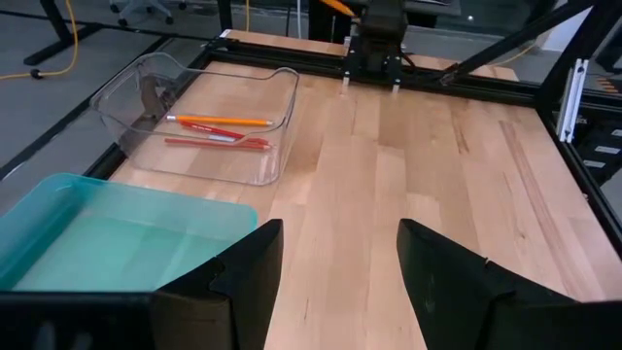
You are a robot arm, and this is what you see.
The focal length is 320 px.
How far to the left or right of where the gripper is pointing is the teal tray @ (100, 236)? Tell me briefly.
I'd say 27.4 centimetres left.
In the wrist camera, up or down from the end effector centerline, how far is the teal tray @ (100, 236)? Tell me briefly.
Should be 14.4 centimetres down.
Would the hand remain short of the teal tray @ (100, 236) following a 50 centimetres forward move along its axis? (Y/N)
N
